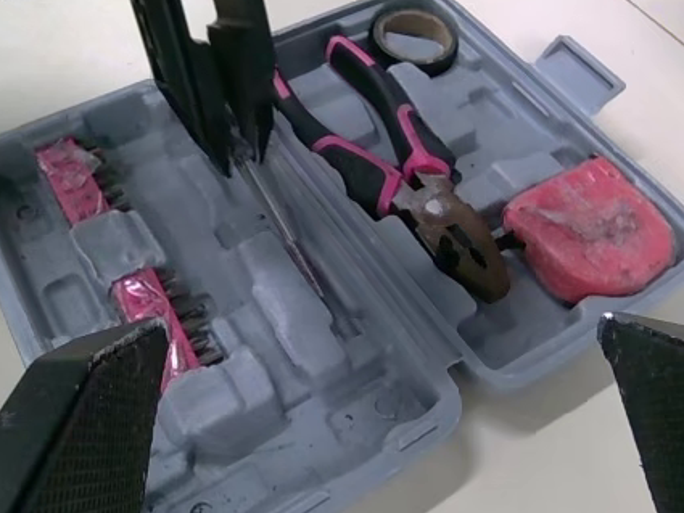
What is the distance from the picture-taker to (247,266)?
0.239m

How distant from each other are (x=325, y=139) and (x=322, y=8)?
0.374 feet

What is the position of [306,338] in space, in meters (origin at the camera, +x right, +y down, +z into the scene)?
(-0.013, 0.029, 0.223)

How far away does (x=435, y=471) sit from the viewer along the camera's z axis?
8.41 inches

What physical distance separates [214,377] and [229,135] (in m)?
0.091

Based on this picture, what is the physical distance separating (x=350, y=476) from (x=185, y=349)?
0.072m

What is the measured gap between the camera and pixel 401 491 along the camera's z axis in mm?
210

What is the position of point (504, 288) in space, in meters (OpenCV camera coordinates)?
(0.060, 0.012, 0.236)

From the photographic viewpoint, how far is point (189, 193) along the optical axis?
26.5cm

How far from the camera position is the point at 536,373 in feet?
0.709

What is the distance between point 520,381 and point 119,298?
0.145m

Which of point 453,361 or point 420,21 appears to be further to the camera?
point 420,21

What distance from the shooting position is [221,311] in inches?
9.24

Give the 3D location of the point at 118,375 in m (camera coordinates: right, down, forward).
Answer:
(-0.029, 0.015, 0.080)

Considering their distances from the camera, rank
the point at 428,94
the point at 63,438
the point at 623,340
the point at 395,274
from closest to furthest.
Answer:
the point at 63,438 → the point at 623,340 → the point at 395,274 → the point at 428,94

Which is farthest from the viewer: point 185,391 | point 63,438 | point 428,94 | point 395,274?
point 428,94

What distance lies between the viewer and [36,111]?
0.992ft

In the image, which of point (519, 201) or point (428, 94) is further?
point (428, 94)

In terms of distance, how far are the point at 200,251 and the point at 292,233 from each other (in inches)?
1.46

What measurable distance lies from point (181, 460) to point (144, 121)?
0.506ft

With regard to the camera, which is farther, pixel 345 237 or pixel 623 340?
pixel 345 237

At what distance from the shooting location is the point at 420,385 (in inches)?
8.49

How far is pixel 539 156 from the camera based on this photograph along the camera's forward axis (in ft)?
0.904
